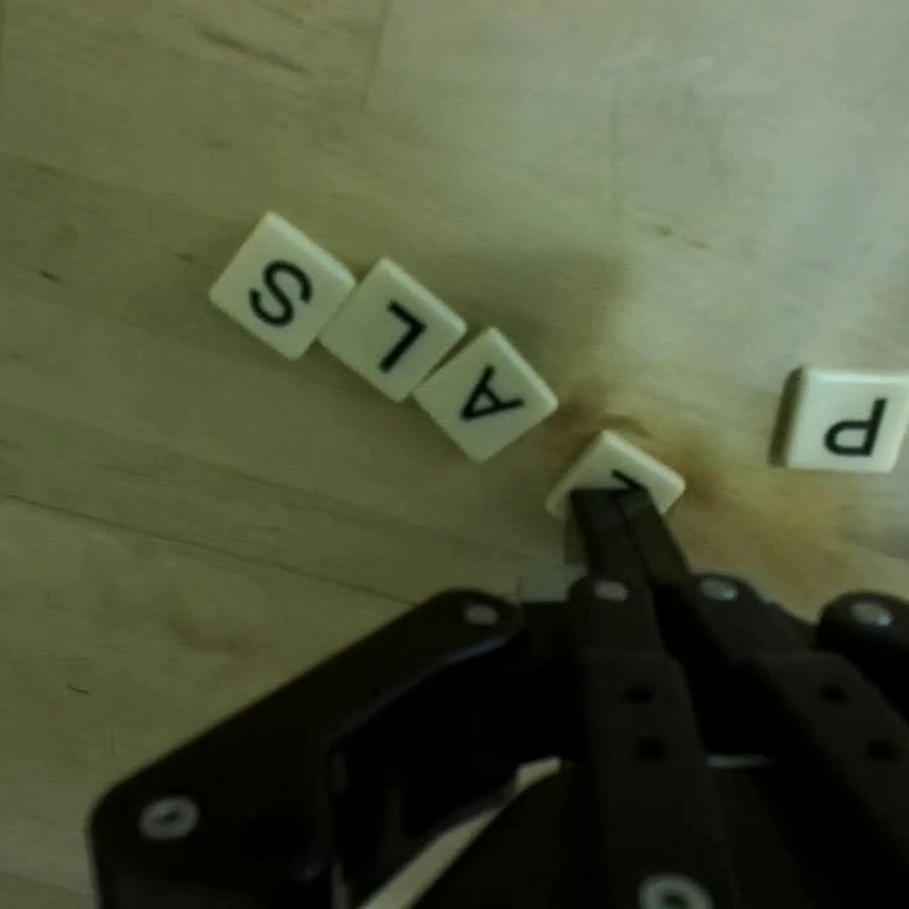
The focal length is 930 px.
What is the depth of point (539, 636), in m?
0.13
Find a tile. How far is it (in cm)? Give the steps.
Position in the image: (394, 332)
Edges: (350, 297), (436, 366)
Size in the image = sqrt((436 - 350)^2 + (366 - 297)^2) = 110 px
Actual size: about 1.9 cm
Depth = focal length * actual size / size in the image = 930 * 1.9 / 110 = 16.1 cm
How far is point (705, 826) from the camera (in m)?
0.07
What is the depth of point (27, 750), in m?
0.22
